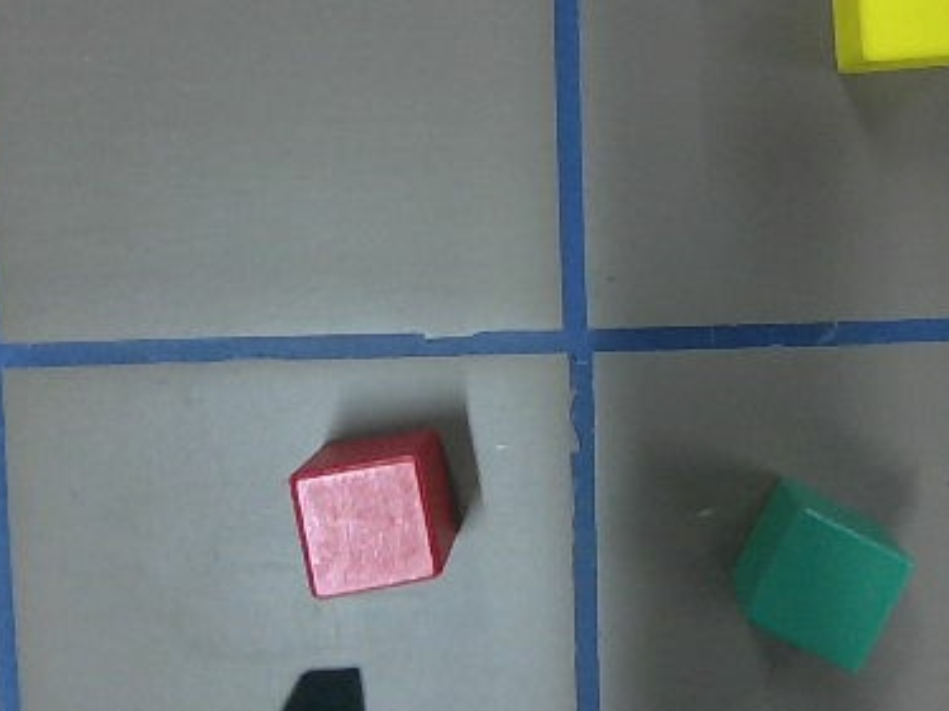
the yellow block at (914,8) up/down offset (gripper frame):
12 cm up
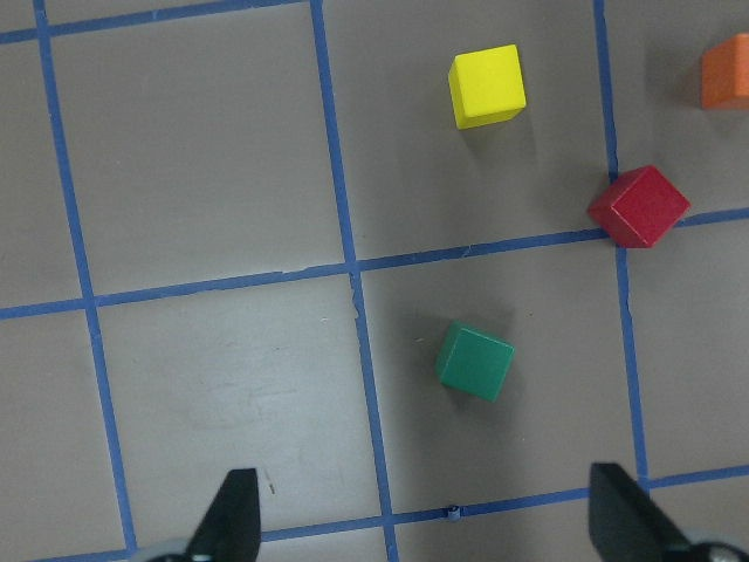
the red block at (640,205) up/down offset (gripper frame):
9 cm up
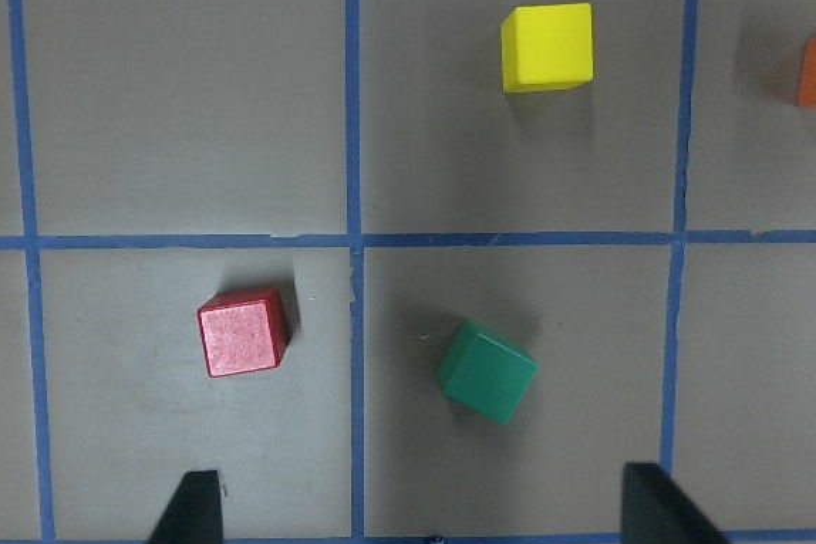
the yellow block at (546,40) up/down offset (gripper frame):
16 cm up
